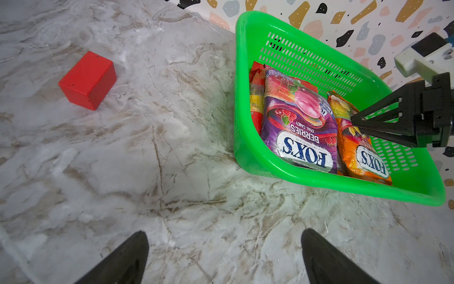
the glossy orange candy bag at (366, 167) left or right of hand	right
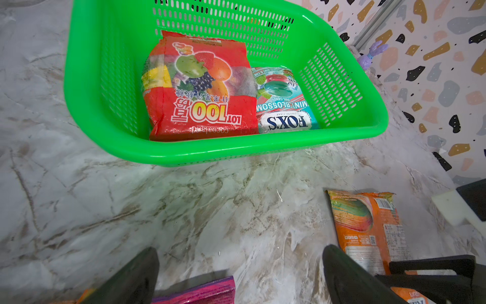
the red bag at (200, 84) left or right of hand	left
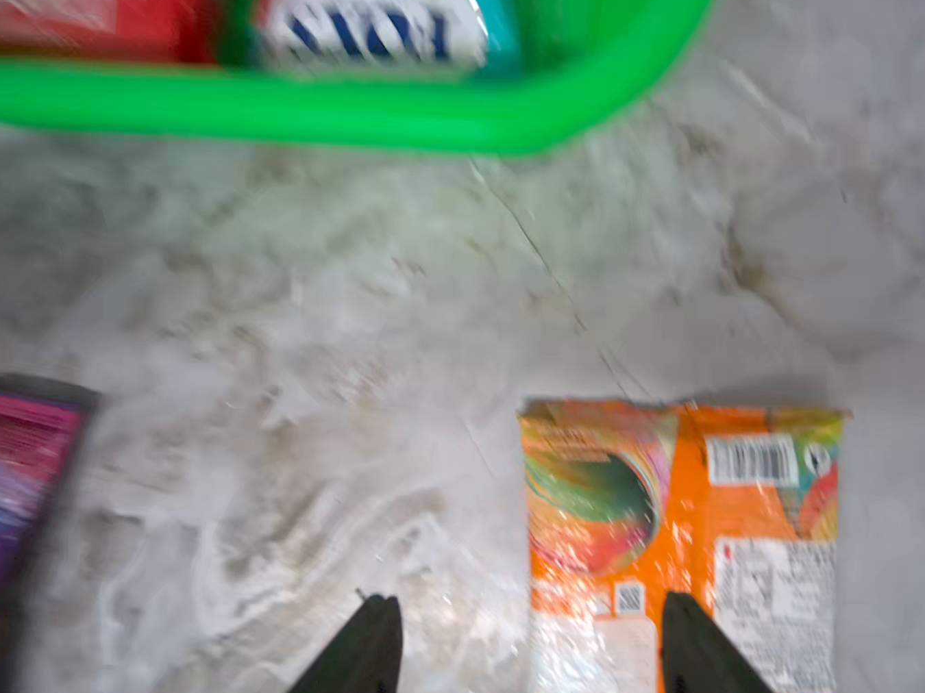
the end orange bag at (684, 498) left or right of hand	right
